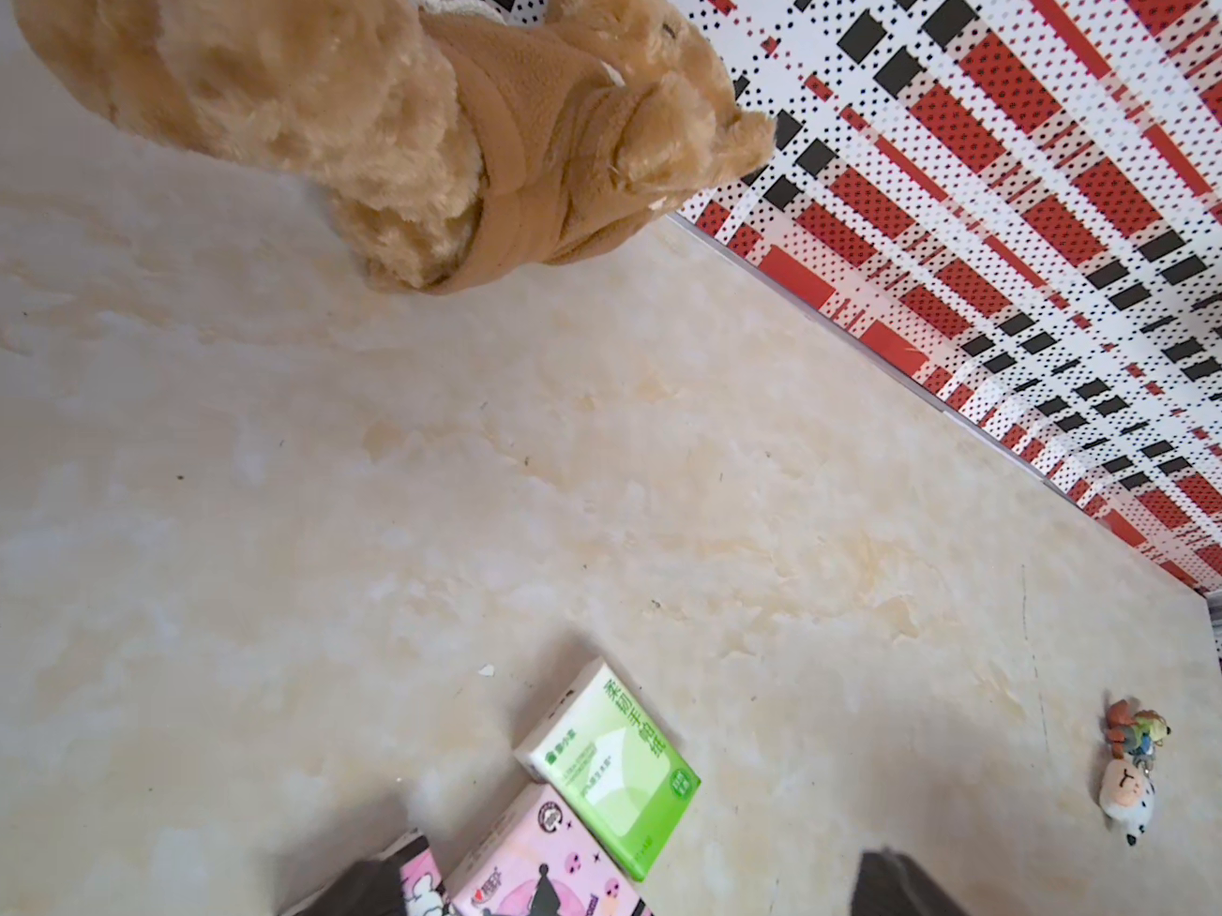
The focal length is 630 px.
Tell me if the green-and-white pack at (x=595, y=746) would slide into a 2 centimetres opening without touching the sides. No
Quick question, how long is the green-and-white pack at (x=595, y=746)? Estimated 7.5 centimetres.
